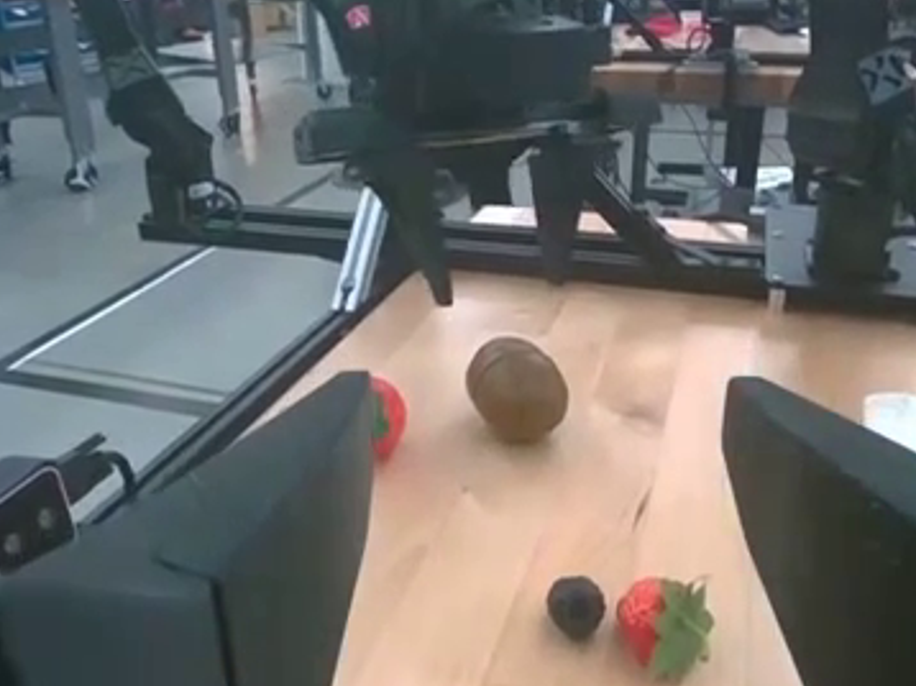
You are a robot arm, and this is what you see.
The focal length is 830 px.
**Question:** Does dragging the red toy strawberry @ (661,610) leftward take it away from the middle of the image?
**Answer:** no

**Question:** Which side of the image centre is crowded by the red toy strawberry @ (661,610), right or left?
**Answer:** right

